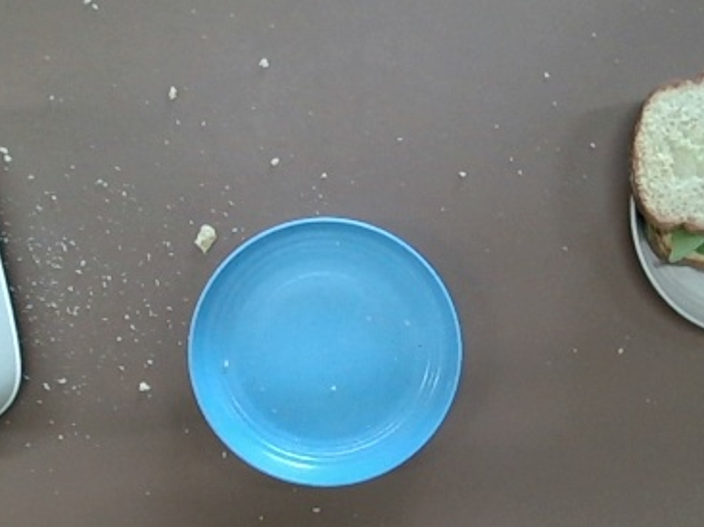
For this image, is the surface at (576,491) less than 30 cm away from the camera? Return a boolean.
false

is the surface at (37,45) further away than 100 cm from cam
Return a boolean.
false

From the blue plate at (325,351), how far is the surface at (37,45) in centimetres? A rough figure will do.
30 cm

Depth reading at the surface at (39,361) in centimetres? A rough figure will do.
55 cm

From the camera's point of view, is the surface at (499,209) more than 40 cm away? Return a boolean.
true

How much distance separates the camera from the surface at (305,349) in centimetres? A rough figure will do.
55 cm

